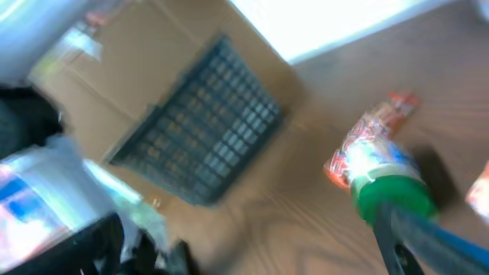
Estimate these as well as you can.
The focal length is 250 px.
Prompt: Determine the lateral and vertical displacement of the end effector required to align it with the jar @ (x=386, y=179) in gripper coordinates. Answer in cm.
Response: right 14 cm, down 6 cm

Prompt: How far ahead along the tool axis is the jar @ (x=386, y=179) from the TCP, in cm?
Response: 12 cm

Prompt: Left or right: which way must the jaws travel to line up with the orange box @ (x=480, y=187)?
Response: right

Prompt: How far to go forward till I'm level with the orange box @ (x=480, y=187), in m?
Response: 0.09 m

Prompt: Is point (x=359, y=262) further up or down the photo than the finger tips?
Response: down

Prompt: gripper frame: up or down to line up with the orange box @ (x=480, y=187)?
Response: down

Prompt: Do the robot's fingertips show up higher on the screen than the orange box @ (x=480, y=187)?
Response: no

